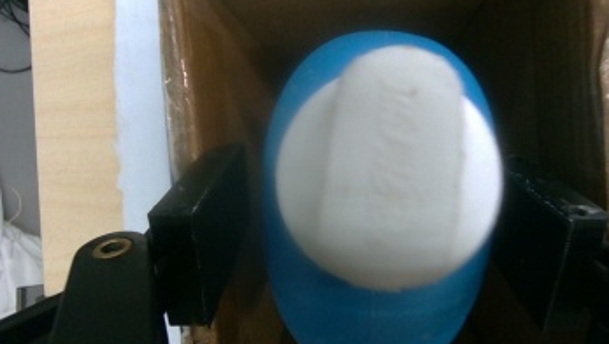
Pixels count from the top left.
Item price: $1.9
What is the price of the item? The item's price is $1.9.
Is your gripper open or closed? It is open, with its two fingers spread wide apart.
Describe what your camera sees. A blue, rounded bottle-like object with a white top is between two black gripper fingers, above an open brown cardboard box beside a light wooden surface.
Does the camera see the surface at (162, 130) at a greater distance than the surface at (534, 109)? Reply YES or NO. YES.
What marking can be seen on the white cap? It has raised, embossed lettering that is too blurry to read clearly.
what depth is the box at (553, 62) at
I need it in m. 0.093 meters.
